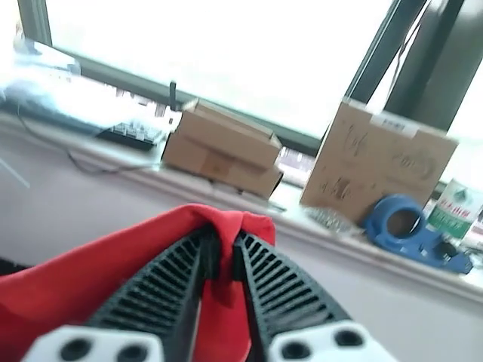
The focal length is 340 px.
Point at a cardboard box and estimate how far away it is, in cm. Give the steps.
Position in the image: (373, 156)
Edges: (321, 149), (432, 189)
Apparent size = √((432 − 321)² + (189 − 149)²) = 118 px
Real size ≈ 18.2 cm
Depth = focal length × real size / apparent size = 340 × 18.2 / 118 = 52.4 cm
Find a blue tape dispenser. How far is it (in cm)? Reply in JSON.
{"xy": [425, 245], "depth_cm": 54.1}
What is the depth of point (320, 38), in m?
0.82
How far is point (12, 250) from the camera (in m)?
0.56
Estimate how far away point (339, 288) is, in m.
0.53
